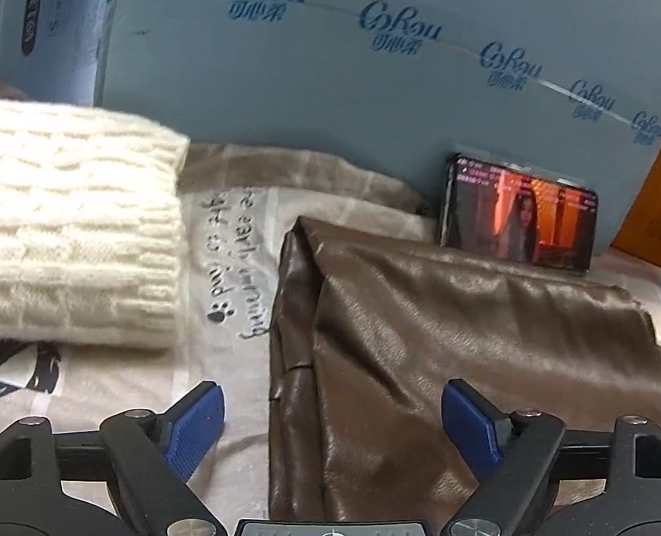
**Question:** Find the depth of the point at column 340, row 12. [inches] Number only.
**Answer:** 9.8

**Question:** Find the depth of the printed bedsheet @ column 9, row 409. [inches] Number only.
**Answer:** 4.7

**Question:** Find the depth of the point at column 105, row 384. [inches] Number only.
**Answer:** 5.8

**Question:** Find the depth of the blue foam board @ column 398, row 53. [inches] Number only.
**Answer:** 10.6

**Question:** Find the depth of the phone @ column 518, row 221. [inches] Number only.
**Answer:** 13.0

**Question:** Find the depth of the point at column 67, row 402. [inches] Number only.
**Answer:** 5.3

